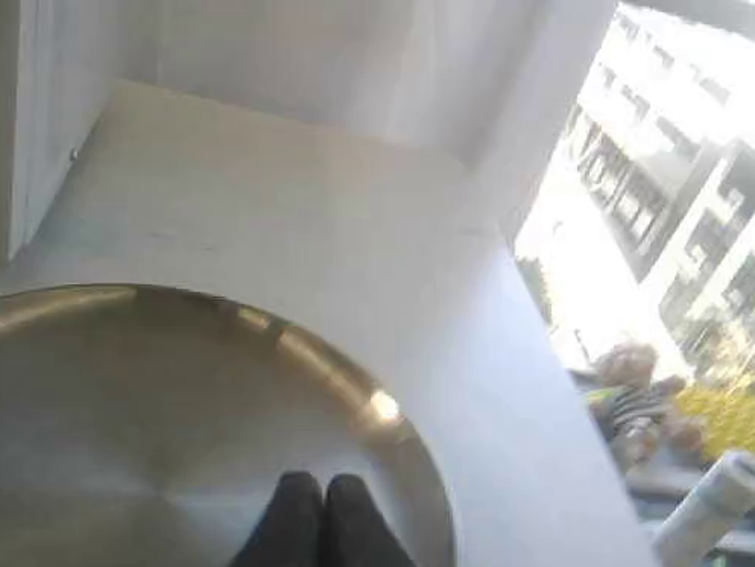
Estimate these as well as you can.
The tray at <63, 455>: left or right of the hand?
left
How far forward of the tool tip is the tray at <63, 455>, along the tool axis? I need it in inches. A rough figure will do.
7 inches
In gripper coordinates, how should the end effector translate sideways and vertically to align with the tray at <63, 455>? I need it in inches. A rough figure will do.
left 4 inches, down 3 inches
